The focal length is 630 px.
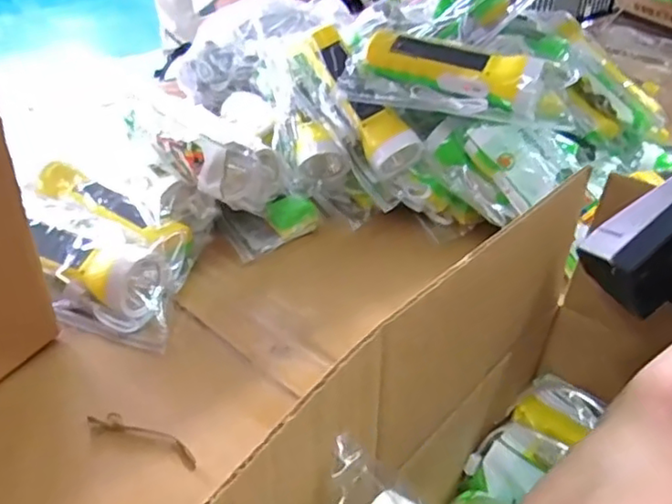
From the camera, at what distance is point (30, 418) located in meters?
0.409

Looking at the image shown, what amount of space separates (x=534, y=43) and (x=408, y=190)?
22.4 centimetres

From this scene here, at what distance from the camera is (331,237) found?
611 mm

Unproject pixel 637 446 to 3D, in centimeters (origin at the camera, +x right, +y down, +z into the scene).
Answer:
(9.3, 6.0, 19.6)

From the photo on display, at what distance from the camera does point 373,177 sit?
61.6cm

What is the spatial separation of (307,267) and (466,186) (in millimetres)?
171

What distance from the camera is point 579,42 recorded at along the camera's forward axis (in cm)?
70.3

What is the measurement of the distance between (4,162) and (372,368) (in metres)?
0.307

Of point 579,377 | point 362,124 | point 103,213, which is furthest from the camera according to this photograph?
point 362,124

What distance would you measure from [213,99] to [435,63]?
36.8cm

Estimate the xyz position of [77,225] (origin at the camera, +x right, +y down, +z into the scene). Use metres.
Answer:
(-0.212, -0.022, 0.518)

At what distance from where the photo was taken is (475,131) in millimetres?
580

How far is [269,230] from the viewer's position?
23.69 inches

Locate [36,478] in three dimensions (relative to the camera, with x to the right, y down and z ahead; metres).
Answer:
(-0.177, 0.134, 0.373)

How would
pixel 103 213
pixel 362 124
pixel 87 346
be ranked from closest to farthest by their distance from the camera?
pixel 87 346 < pixel 103 213 < pixel 362 124

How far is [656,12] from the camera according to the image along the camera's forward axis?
1359 mm

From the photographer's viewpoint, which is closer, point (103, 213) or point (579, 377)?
point (579, 377)

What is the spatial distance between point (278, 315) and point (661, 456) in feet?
1.166

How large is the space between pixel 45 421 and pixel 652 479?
1.187 feet

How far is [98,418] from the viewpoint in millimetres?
410

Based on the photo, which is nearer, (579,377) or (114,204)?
(579,377)

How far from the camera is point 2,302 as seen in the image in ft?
1.383

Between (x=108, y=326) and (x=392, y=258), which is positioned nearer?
(x=108, y=326)
